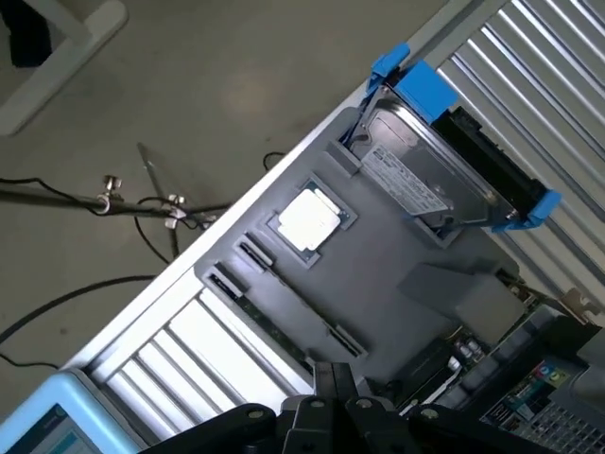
Q1. If I drew a straight line from the surface at (318, 164) to the grey tray seen at (397, 284), how long would it be? Reply in plain English.
A1. The segment joining the surface at (318, 164) and the grey tray seen at (397, 284) has a length of 5.0 inches.

Q2. Could you figure out which of the grey tray seen at (397, 284) and the hard drive seen at (426, 179) is farther away? Reply in plain English.
A2. Measured from the camera, the farther of the grey tray seen at (397, 284) and the hard drive seen at (426, 179) is the grey tray.

Q3. How far would I have to move to get from the hard drive seen at (426, 179) to the surface at (341, 292) in a straight line? Reply in plain English.
A3. The vector from the hard drive seen at (426, 179) to the surface at (341, 292) has a length of 5.5 inches.

Q4. Estimate depth: the ram seen at (265, 323). Reply in plain English.
A4. Relative to the camera, the ram seen at (265, 323) sits at a depth of 12.4 inches.

Q5. What's the camera's distance to the surface at (30, 389)? Reply in plain English.
A5. The camera is separated from the surface at (30, 389) by 45.9 inches.

Q6. In terms of depth, which comes first from the camera: the surface at (341, 292) or the surface at (100, 324)? Reply in plain English.
A6. Weighing the surface at (341, 292) against the surface at (100, 324) for camera distance, the nearer is the surface at (341, 292).

Q7. Work out which of the surface at (118, 165) and the surface at (318, 164) is closer to the camera. Reply in plain English.
A7. When the surface at (118, 165) and the surface at (318, 164) are compared by distance to the camera, the closer is the surface at (318, 164).

